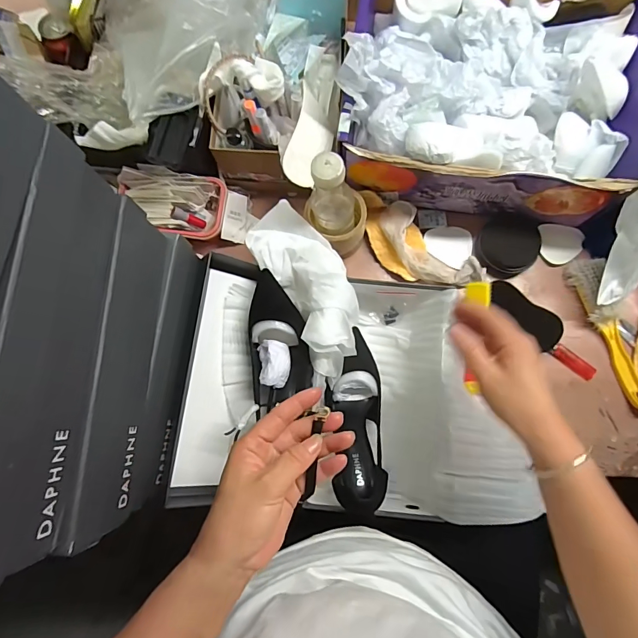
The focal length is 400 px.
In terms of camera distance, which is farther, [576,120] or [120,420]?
[576,120]

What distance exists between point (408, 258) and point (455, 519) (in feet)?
1.18

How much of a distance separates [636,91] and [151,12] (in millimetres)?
684

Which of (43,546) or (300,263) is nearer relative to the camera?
(43,546)

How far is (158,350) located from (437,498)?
1.210 feet

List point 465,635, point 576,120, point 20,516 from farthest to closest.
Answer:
point 576,120 > point 465,635 > point 20,516

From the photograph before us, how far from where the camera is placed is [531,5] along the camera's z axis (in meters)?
0.55

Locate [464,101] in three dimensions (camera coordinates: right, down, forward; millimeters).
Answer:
(204, -302, 536)

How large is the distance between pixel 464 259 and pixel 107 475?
0.54 meters

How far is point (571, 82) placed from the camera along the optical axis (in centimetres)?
55.2

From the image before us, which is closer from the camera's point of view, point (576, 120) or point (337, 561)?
point (337, 561)

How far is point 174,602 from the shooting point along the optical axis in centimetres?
28.6

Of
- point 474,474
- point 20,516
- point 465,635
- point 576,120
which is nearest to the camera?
point 20,516

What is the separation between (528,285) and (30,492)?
64.0 cm

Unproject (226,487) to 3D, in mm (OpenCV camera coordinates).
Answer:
(-68, 126, 305)

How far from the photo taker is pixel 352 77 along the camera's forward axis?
1.572 ft

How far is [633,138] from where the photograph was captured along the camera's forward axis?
506 millimetres

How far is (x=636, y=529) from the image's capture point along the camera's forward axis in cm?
29.0

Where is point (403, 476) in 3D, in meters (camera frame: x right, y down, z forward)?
(0.116, 0.213, 0.537)

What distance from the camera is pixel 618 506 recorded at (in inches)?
11.71

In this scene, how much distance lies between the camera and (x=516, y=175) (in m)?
0.50

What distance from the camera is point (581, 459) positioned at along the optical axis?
1.010ft

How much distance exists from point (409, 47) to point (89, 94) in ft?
1.50
